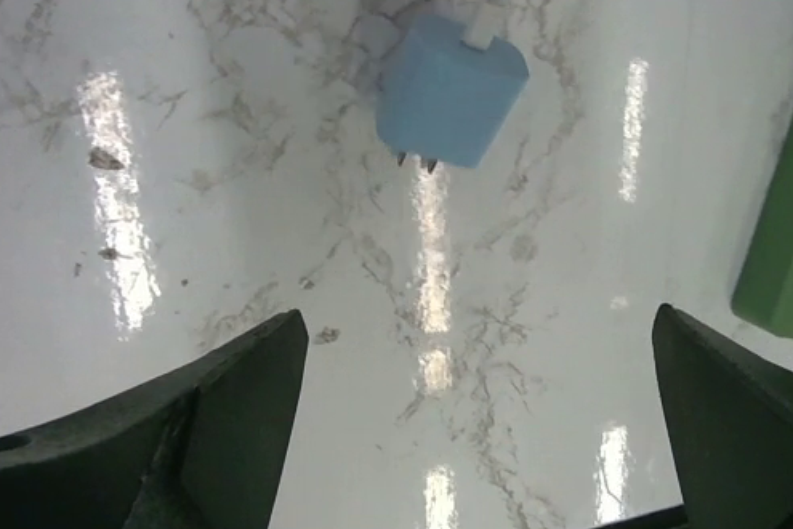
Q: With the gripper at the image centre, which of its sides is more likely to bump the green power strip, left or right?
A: right
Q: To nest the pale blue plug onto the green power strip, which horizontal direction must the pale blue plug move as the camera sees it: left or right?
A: right
